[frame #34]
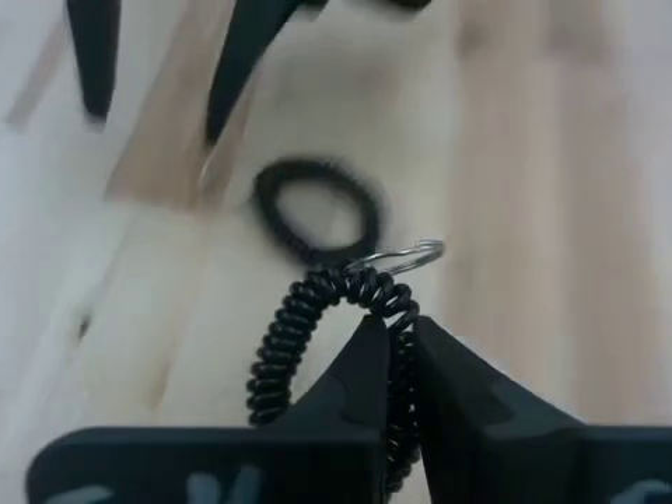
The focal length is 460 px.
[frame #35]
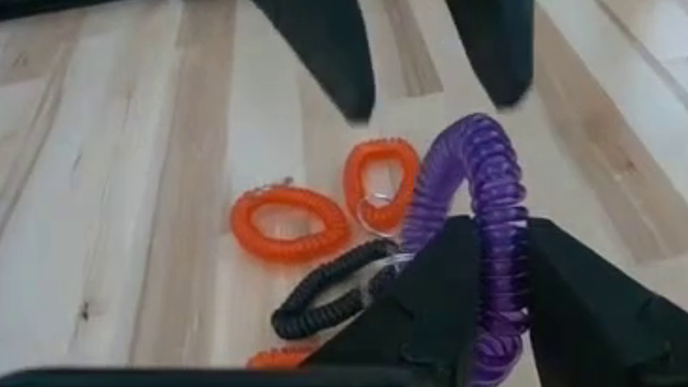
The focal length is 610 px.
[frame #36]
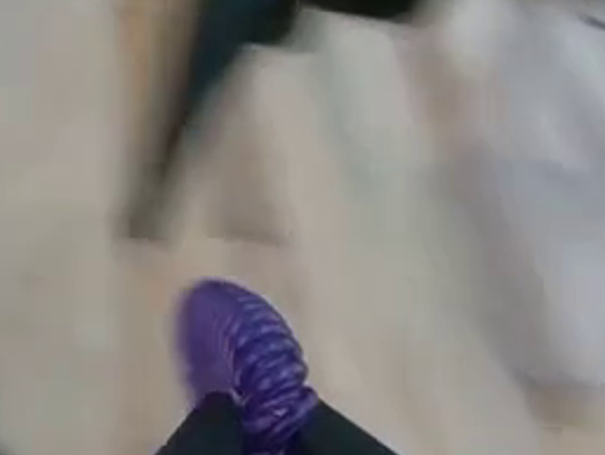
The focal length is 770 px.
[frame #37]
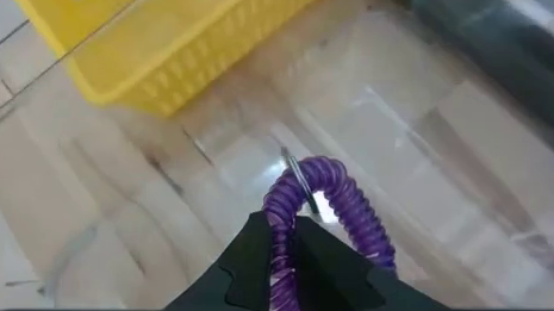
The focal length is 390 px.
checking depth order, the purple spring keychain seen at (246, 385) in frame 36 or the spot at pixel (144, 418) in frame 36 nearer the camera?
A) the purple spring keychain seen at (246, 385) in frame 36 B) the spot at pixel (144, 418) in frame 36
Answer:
A)
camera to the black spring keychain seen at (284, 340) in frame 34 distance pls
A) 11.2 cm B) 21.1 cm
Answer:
A)
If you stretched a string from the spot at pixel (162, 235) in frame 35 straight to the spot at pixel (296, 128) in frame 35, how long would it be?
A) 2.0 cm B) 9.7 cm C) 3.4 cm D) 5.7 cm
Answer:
B)
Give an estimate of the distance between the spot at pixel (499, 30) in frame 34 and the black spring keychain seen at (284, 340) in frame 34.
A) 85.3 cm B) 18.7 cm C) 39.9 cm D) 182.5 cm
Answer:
B)
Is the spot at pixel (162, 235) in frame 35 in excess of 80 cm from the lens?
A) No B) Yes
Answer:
A)
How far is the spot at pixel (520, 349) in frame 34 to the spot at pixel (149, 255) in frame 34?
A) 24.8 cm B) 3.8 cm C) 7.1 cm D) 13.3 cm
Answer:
D)
